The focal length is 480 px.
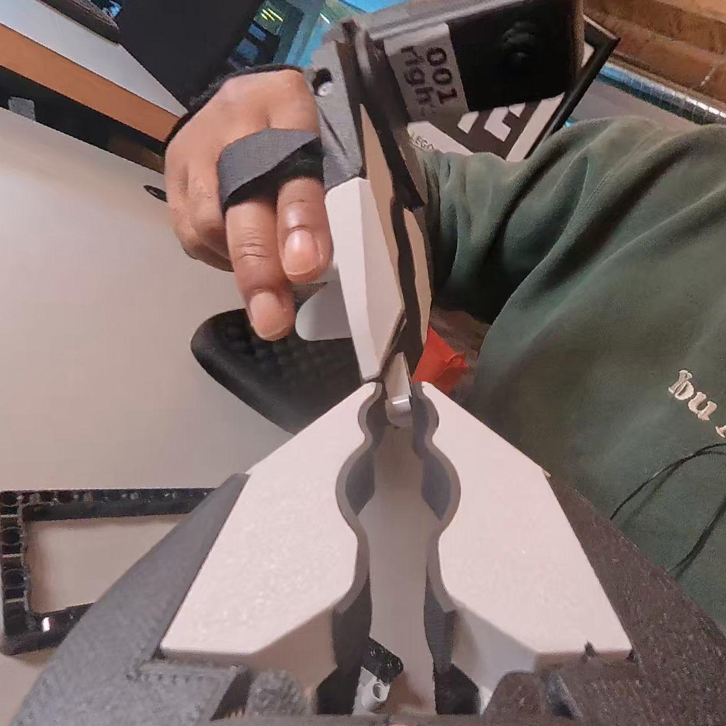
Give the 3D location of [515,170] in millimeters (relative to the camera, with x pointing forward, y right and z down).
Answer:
(414, 129, -156)

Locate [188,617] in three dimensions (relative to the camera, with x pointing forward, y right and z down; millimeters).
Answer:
(66, -25, 37)

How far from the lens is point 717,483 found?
0.237 meters

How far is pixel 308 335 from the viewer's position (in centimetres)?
21.2

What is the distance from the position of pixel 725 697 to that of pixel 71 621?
0.544 feet

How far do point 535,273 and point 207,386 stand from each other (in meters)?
0.250

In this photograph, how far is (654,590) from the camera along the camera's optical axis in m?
0.065

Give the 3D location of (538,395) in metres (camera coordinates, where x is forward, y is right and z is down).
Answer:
(0.327, 0.125, 0.025)

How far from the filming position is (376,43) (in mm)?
232

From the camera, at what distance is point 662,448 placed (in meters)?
0.261

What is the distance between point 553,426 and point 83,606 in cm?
27.5

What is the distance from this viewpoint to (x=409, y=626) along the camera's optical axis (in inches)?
8.31

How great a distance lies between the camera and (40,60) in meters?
0.501

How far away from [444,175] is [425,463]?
0.384 metres

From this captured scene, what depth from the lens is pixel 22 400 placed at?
0.217 m

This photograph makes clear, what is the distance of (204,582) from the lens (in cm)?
7.1
